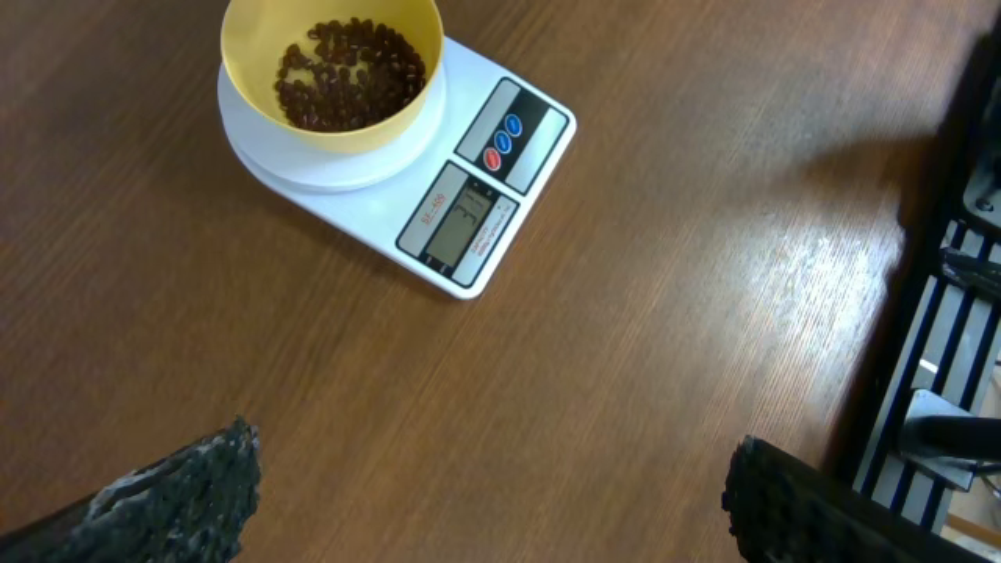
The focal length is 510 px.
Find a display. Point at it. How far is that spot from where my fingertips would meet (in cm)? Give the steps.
Where the fingertips would meet: at (496, 462), depth ~ 9.5 cm
Display: at (471, 208), depth ~ 33.0 cm
Forward = object depth - fingertip depth = 33.0 - 9.5 = 23.5 cm
Right of the fingertips ~ -1.8 cm
Down from the fingertips ~ -8.2 cm
Distance = sqrt(forward**2 + right**2 + down**2) = sqrt(23.5**2 + (-1.8)**2 + (-8.2)**2) = 25.0 cm
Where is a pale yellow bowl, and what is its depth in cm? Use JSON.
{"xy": [266, 24], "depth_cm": 29.8}
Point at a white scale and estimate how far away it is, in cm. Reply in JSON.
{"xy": [454, 180], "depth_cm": 33.1}
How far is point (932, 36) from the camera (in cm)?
41.1
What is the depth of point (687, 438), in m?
0.328
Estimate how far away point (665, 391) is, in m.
0.333
